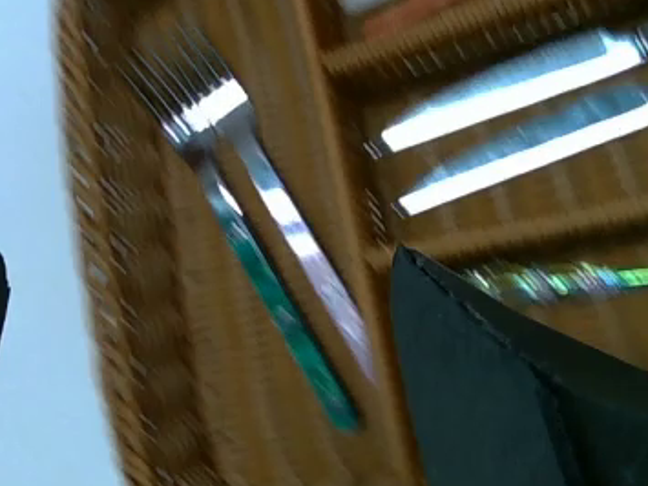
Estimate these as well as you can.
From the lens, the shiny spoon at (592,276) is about 0.314 metres away.
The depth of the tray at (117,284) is 0.329 metres.
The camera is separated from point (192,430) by 0.350 metres.
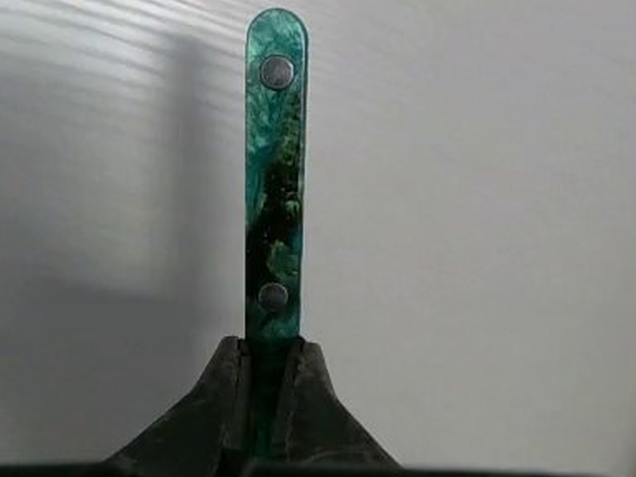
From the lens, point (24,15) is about 0.153 metres away.
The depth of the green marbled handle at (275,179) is 0.124 metres.
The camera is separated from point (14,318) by 0.167 metres.
